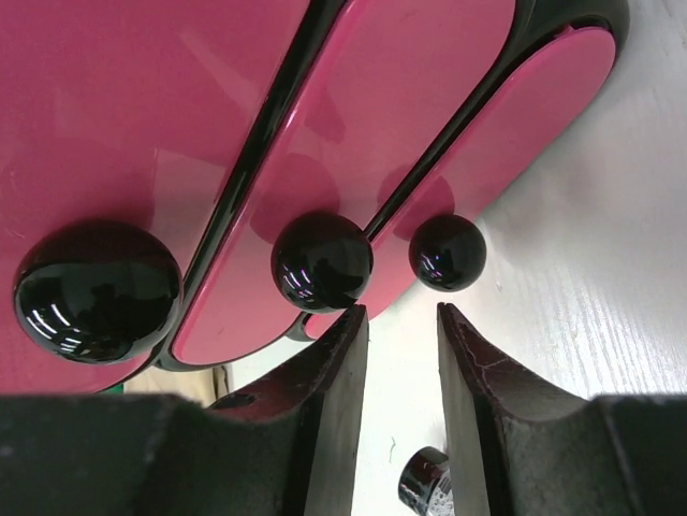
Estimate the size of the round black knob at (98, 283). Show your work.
True size ≈ 2.9 cm
Endpoints: (98, 220), (98, 363)
Size in pixels = 363 - 220 = 143 px
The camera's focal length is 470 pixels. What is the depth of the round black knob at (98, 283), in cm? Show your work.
Distance = focal length · true size / size in pixels = 470 · 2.9 / 143 = 9.5 cm
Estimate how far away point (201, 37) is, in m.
0.08
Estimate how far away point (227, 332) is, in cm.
17.7
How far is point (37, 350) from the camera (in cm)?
11.8
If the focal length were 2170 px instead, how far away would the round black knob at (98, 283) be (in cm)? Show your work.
Distance = focal length · true size / size in pixels = 2170 · 2.9 / 143 = 44.0 cm
